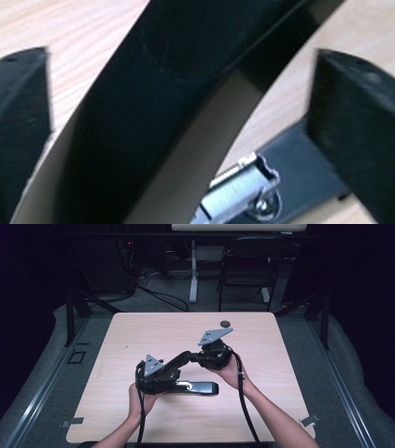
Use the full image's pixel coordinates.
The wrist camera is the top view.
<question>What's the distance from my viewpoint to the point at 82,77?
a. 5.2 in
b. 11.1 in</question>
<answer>b. 11.1 in</answer>
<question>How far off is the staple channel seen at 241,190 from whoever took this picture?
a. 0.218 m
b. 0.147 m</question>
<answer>a. 0.218 m</answer>
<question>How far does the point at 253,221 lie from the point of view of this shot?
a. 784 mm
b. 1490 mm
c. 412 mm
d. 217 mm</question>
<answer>d. 217 mm</answer>
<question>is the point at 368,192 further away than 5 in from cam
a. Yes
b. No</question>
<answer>b. No</answer>
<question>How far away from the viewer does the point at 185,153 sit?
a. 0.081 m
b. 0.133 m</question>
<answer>a. 0.081 m</answer>
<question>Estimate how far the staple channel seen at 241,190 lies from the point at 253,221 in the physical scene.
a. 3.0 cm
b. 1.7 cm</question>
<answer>b. 1.7 cm</answer>
